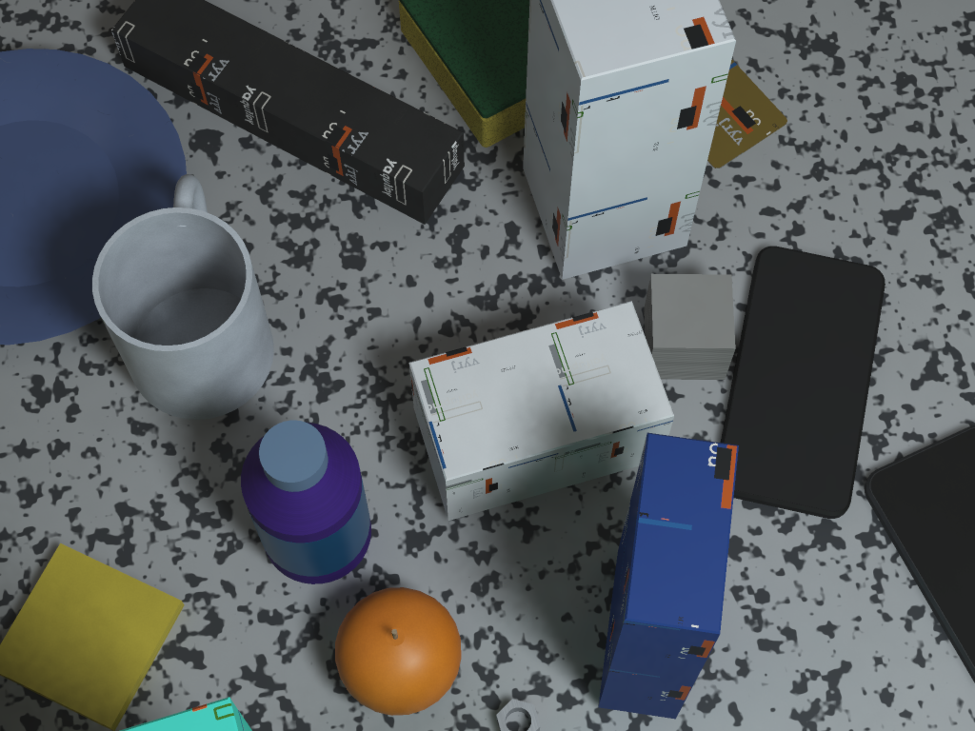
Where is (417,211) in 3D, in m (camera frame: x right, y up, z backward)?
(-0.039, 0.085, -0.934)

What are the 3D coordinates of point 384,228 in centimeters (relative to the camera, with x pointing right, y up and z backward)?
(-5.8, 7.6, -94.4)

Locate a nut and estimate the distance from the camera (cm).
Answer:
(518, 707), 83.0 cm

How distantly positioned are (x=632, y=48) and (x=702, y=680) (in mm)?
316

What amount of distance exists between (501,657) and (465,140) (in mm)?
299

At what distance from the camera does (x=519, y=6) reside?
3.136ft

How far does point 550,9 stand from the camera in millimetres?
768

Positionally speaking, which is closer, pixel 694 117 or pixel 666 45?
pixel 666 45

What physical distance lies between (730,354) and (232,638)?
0.293 meters

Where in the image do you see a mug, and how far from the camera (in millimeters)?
[184, 301], 922 millimeters

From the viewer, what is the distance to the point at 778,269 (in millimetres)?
925

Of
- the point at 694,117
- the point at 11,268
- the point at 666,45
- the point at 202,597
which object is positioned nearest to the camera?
the point at 666,45

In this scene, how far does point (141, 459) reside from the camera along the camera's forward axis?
89.1 centimetres

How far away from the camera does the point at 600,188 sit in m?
0.845

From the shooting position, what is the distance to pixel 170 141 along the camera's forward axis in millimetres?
948

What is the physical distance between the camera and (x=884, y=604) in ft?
2.823

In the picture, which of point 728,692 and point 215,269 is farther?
point 215,269

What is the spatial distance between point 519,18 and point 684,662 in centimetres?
39.9

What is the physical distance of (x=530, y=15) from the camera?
0.817 m
